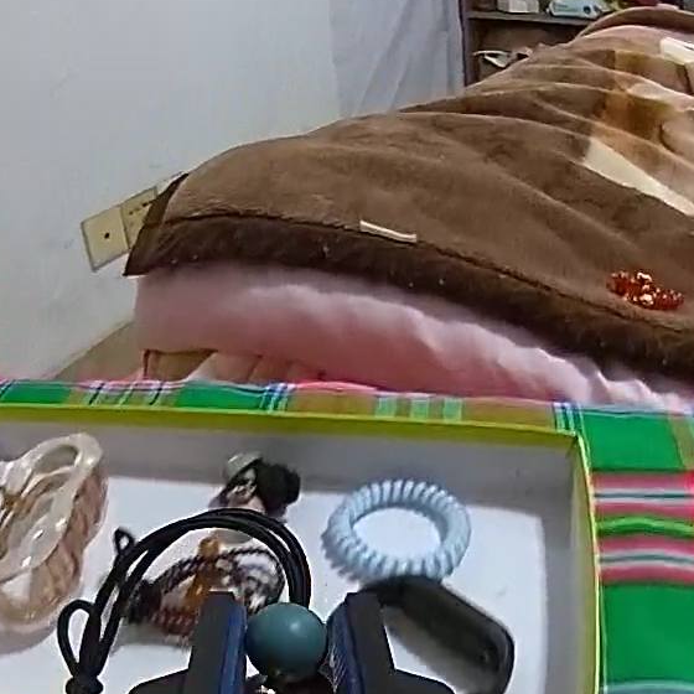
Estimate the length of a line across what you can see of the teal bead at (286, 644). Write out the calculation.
Physical span ≈ 1.2 cm
Endpoints: (286, 602), (286, 678)
Span in pixels = 678 − 602 = 76 px
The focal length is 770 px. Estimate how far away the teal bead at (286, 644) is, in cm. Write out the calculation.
Distance from the camera = focal length × physical span ÷ span in pixels = 770 × 1.2 ÷ 76 = 12.2 cm
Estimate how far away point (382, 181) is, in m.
0.542
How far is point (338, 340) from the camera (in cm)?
48.6
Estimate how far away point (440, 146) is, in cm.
58.4
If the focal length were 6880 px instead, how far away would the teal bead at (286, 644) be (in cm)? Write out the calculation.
Distance from the camera = focal length × physical span ÷ span in pixels = 6880 × 1.2 ÷ 76 = 108.6 cm
